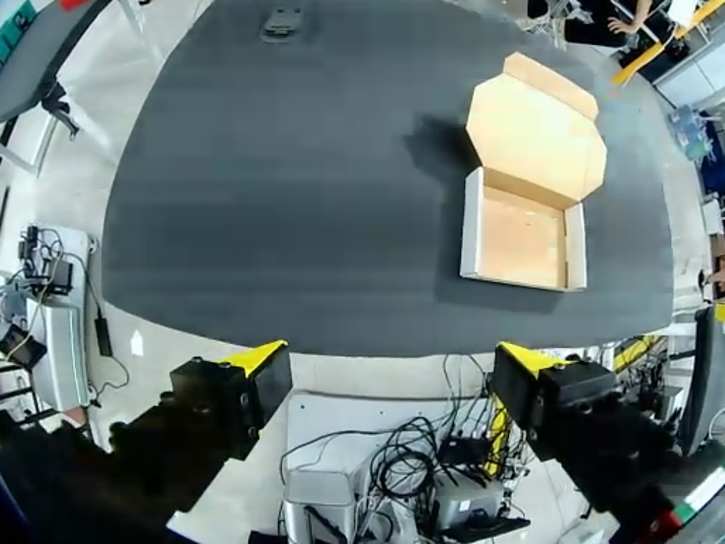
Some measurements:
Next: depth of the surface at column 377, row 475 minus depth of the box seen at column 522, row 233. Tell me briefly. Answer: 54.0 cm farther.
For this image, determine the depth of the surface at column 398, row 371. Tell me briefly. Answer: About 108.0 cm from the camera.
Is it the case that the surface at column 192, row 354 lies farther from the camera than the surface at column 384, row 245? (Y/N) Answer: Y
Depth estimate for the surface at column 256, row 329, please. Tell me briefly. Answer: Looks like 33.1 cm.
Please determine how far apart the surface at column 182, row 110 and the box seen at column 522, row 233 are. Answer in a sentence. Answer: The distance is about 53.5 cm.
